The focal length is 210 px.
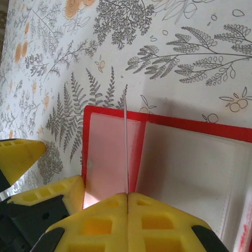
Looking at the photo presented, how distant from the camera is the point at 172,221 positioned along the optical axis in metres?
0.069

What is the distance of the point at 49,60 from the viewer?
11.29 inches

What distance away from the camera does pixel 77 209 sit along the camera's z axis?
17.3 cm

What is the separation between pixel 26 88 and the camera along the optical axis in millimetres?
349

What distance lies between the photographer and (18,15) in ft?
1.402

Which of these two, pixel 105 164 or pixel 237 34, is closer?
pixel 237 34

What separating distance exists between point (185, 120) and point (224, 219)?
0.186 feet

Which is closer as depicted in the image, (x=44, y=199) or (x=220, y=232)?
(x=220, y=232)

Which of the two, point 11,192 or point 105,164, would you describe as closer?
point 105,164

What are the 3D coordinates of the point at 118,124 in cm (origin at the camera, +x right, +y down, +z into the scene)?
(-0.5, -0.1, 15.6)

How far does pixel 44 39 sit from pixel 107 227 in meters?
0.310

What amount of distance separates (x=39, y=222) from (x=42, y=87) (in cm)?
20.3

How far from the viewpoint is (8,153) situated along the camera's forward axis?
0.777ft

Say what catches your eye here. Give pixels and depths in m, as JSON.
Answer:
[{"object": "card holder", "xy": [197, 174], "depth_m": 0.113}]

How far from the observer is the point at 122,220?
67 mm

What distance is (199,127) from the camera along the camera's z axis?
11.9 cm

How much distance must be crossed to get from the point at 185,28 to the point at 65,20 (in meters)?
0.189

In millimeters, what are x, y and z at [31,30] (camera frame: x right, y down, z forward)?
(-165, -168, 354)
